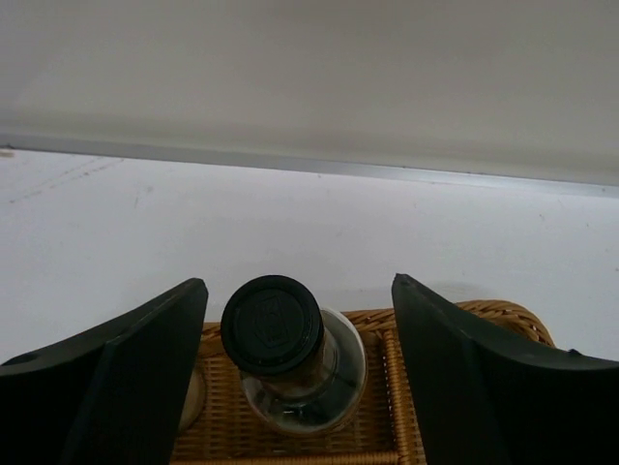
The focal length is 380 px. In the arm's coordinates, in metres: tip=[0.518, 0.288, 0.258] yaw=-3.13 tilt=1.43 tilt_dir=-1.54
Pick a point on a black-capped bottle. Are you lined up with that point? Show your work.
Black-capped bottle: pixel (273, 325)
Spot straight below the gripper: (333, 391)
Offset right in the picture ≈ -0.003 m
Offset up in the picture ≈ -0.025 m, ignoring height (the point only appears above the landing spot because of the viewpoint)
Picture right, in the arm's axes = (cos(yaw), sin(yaw)) = (cos(-3.13), sin(-3.13)) = (-1.000, -0.012)
Picture up, in the arm's axes = (-sin(yaw), cos(yaw)) = (0.012, -1.000)
Move = offset right * picture right + offset up * picture up = -0.003 * (-1.000, -0.012) + (-0.025) * (0.012, -1.000) = (0.003, 0.025) m
Target = tip + move = (0.518, 0.288) + (0.003, 0.025) = (0.521, 0.313) m
Distance to move = sqrt(0.003^2 + 0.025^2) = 0.025 m
Lined up (within 0.02 m)? 0.025 >= 0.02, so no
